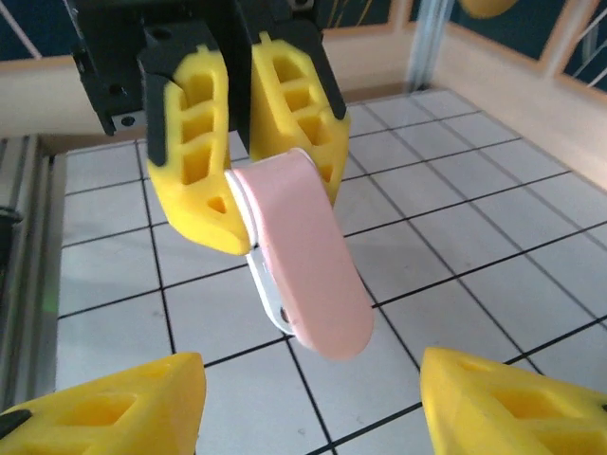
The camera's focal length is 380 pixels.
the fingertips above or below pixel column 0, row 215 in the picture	below
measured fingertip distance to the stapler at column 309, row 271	1.0 inches
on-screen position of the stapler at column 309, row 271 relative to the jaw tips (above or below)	above
